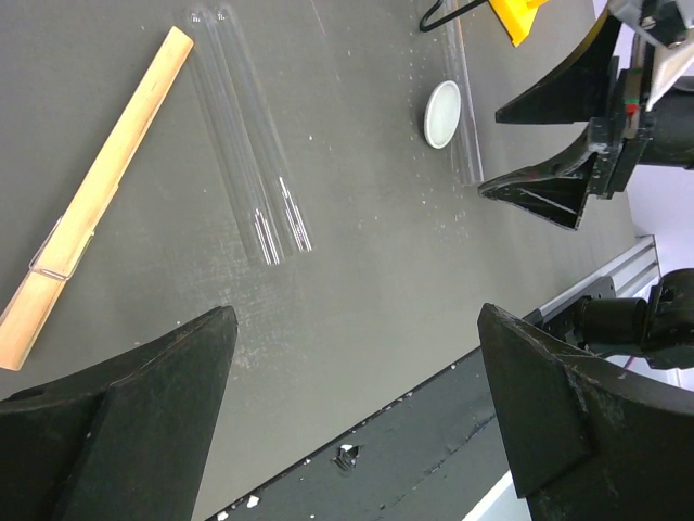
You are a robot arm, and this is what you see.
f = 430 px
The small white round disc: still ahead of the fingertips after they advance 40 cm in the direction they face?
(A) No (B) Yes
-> A
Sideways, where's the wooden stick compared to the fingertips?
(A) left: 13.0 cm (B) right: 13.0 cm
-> A
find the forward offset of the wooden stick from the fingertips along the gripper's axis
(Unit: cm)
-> 0.5 cm
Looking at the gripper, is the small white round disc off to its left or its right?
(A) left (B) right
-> B
